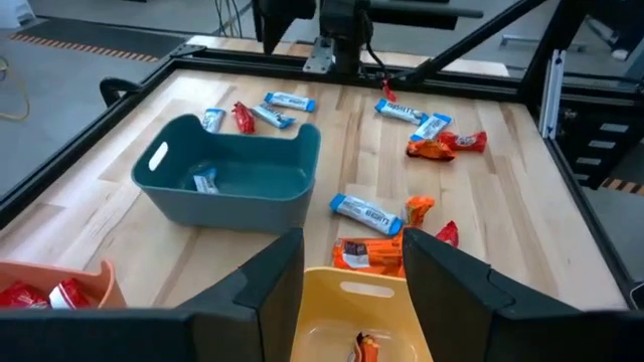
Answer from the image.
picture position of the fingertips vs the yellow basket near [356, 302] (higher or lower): higher
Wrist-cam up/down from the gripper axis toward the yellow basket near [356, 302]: down
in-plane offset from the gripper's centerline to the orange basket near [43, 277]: 0.28m left, 0.13m down
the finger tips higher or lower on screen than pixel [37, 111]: lower
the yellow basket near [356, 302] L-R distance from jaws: 0.02m right
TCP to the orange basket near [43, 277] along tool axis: 0.16m
